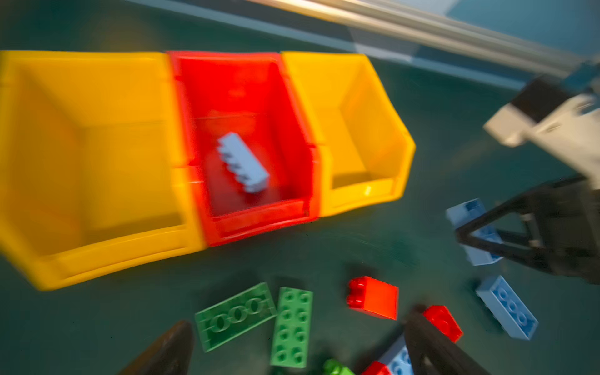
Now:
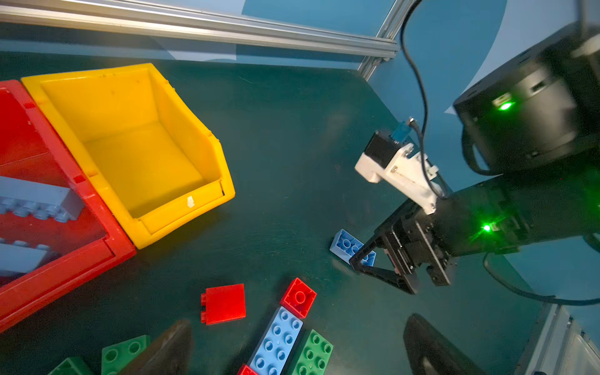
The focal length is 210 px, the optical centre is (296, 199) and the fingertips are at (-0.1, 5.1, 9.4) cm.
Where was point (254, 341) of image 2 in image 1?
[386, 344]
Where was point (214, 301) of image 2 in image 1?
[371, 291]
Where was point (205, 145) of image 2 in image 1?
[395, 142]
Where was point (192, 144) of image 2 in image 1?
[374, 137]
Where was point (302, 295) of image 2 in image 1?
[446, 326]
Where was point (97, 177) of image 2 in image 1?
[325, 148]
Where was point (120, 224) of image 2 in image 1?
[321, 191]
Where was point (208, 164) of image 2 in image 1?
[387, 160]
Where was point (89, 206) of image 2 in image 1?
[312, 169]
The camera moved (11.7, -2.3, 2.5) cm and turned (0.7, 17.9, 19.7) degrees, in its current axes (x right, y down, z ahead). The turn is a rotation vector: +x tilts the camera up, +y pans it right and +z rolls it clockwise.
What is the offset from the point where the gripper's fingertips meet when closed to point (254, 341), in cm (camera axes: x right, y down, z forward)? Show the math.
Match in image 1: (386, 344)
Lens distortion: small
Without the rotation = (386, 344) rotated by (-0.7, -17.9, -19.7) degrees = (355, 307)
Disparity in x = 355 - 254 = 101 px
Pixels from centre = 355 - 296 = 59 px
Depth = (focal length * move right - pixels from centre * move ahead) / disparity = (210 * 11.7 - 59 * 2.5) / 101 = (2457 - 147.5) / 101 = 2309.5 / 101 = 22.9 cm
Right of the camera: about -4.5 cm
Down from the camera: about 14.4 cm
Offset = (right, down, depth) - fingertips = (-4.5, 14.4, 22.9) - (-0.1, 5.1, 9.4) = (-4.4, 9.3, 13.5) cm
Would closing now pinch that exact spot? no
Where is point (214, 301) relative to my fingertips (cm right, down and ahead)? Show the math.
Match in image 1: (371, 291)
Lens distortion: small
Without the rotation = (371, 291) rotated by (-0.7, -17.9, -19.7) degrees = (328, 269)
Disparity in x = 328 - 214 = 114 px
Pixels from centre = 328 - 296 = 32 px
Depth = (focal length * move right - pixels from centre * move ahead) / disparity = (210 * 11.7 - 32 * 2.5) / 114 = (2457 - 80) / 114 = 2377 / 114 = 20.9 cm
Right of the camera: about -8.1 cm
Down from the camera: about 9.4 cm
Offset = (right, down, depth) - fingertips = (-8.1, 9.4, 20.9) - (-0.1, 5.1, 9.4) = (-8.0, 4.3, 11.5) cm
Would closing now pinch that exact spot? no
